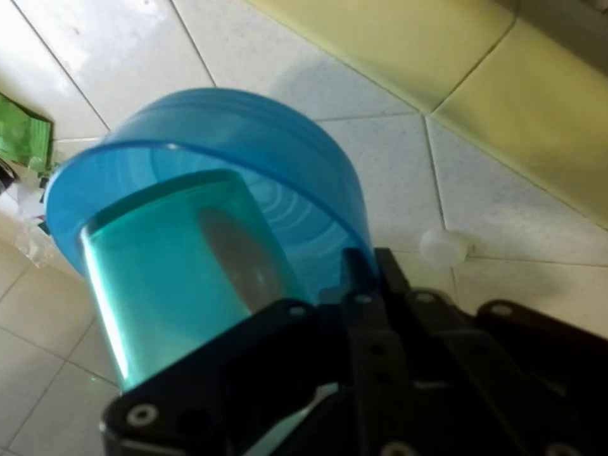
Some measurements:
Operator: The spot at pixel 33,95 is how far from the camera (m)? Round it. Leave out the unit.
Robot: 0.32
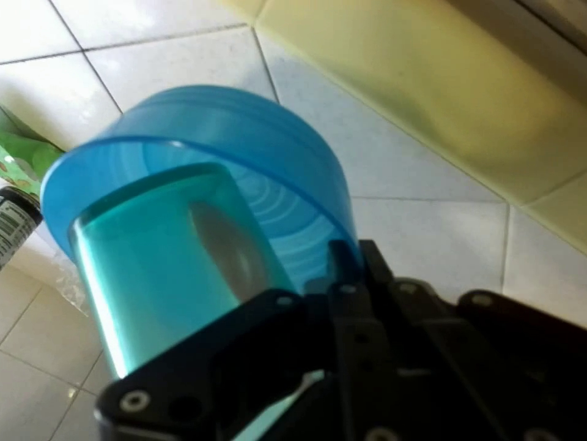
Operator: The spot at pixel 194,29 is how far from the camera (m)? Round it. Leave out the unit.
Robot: 0.21
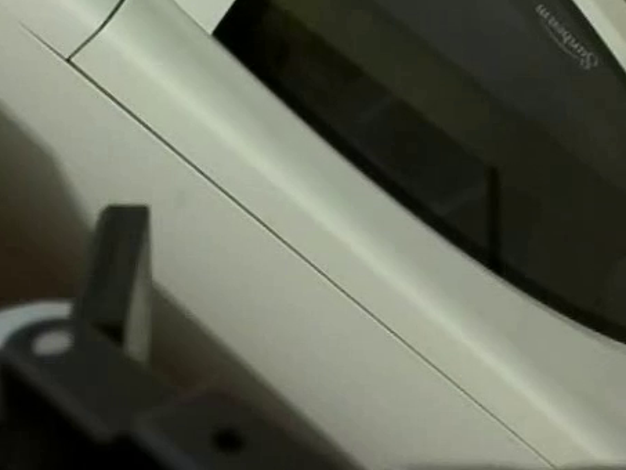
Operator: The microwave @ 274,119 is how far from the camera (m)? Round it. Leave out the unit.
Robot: 0.35
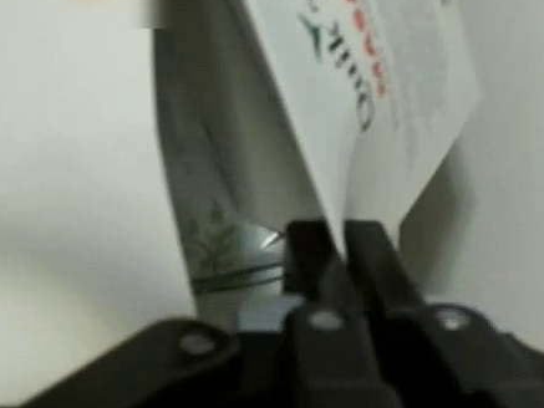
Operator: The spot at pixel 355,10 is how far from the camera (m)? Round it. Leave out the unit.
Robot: 0.18
